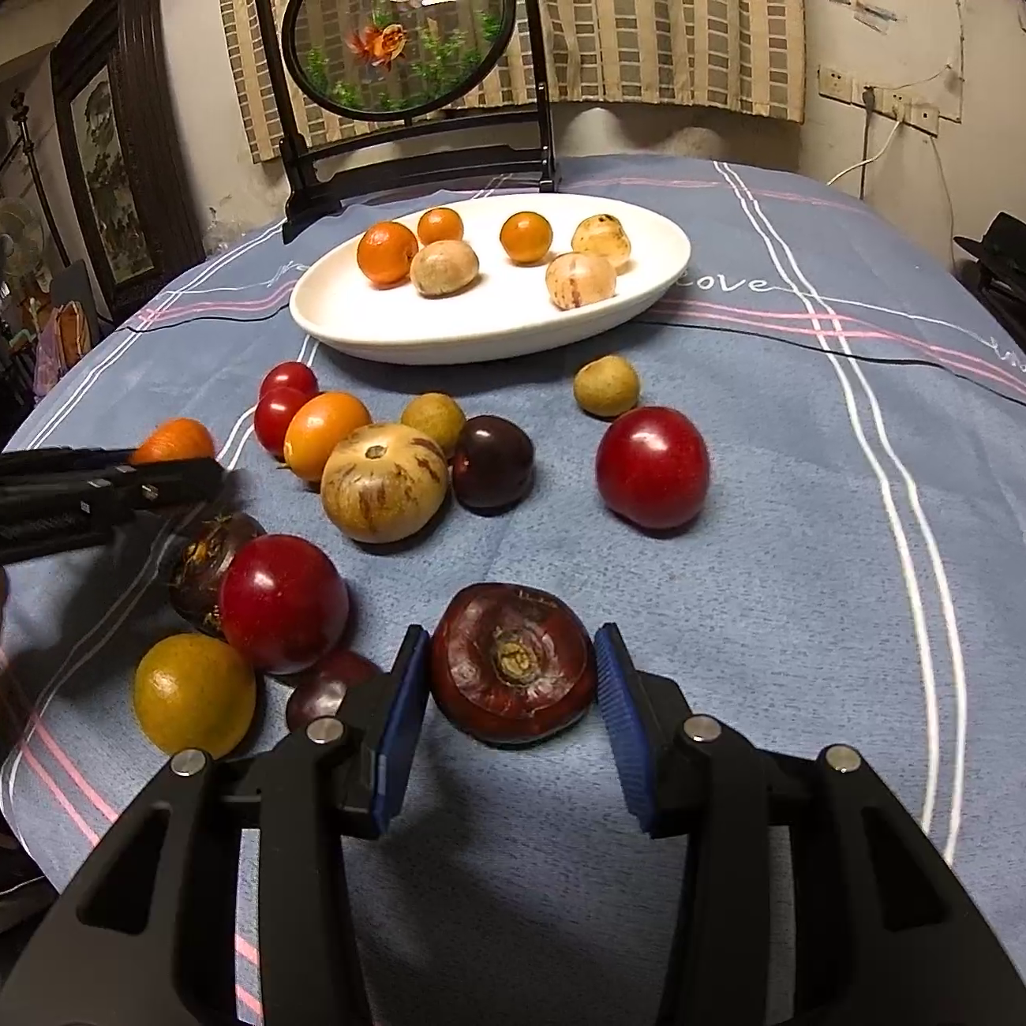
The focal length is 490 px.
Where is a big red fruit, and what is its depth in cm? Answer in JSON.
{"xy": [651, 458], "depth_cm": 14.1}
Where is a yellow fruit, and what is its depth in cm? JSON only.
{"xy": [191, 685], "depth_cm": 10.3}
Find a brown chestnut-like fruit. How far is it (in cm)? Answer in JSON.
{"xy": [511, 653], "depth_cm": 11.0}
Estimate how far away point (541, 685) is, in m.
0.11
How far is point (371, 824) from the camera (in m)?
0.06
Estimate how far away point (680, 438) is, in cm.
14.0
